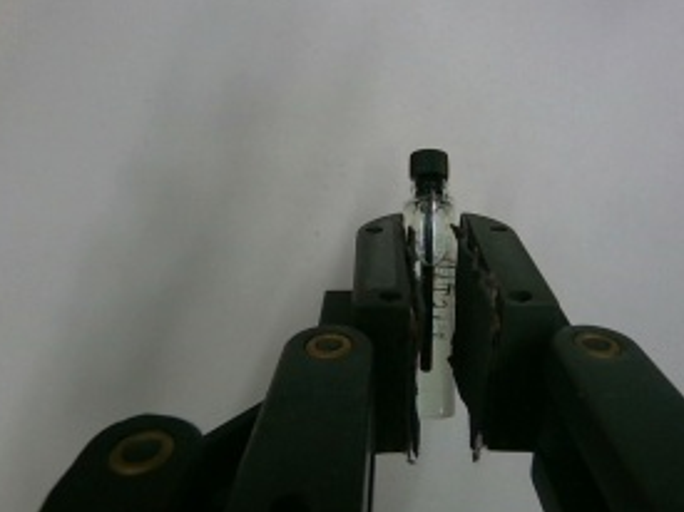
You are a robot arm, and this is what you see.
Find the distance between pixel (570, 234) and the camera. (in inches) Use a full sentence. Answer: Pixel (570, 234) appears at a camera distance of 5.9 inches.
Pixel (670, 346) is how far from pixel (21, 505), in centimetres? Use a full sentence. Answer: The direct distance between pixel (21, 505) and pixel (670, 346) works out to 17.8 centimetres.
